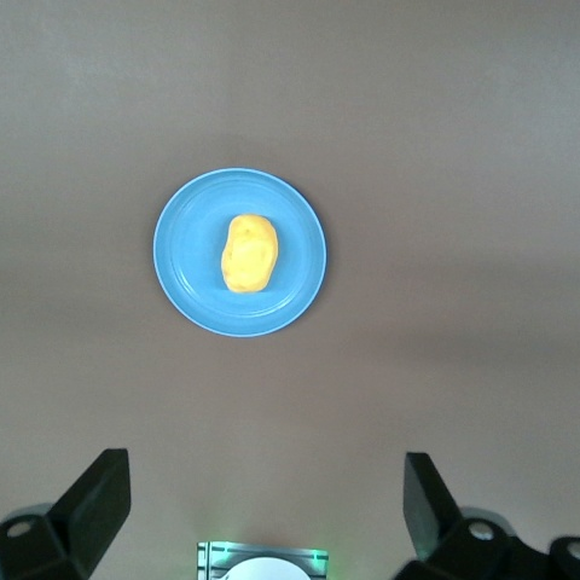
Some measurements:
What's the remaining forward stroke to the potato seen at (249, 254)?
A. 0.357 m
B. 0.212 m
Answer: A
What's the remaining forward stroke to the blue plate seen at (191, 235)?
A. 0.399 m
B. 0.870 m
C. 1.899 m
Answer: A
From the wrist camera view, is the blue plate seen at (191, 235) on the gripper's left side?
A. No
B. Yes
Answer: B
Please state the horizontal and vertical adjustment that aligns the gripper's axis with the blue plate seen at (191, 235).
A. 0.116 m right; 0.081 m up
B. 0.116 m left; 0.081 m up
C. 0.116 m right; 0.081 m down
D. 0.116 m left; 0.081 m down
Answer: B
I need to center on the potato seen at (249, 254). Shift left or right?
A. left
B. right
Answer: A
